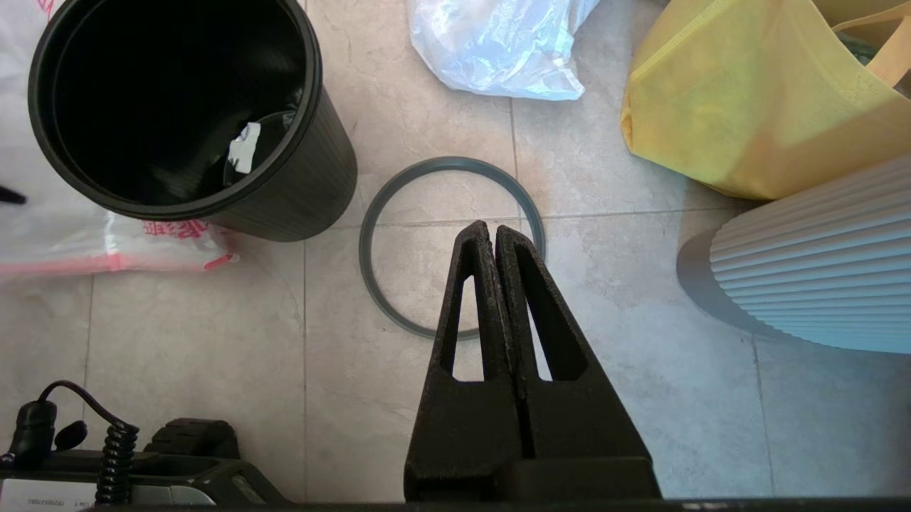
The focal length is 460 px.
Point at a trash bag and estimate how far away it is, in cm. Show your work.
Pixel: (492, 43)
Opposite edges: (417, 50), (571, 50)
Apparent span = 571 − 417 = 154 px
Physical span ≈ 20.7 cm
Distance = focal length × physical span / apparent span = 460 × 20.7 / 154 = 61.8 cm
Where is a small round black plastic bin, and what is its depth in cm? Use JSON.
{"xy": [159, 72], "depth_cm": 51.0}
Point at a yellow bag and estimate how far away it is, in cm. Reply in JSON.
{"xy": [760, 112], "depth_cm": 46.0}
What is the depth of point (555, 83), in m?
0.573
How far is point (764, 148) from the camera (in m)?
0.468
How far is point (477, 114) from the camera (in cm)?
65.7
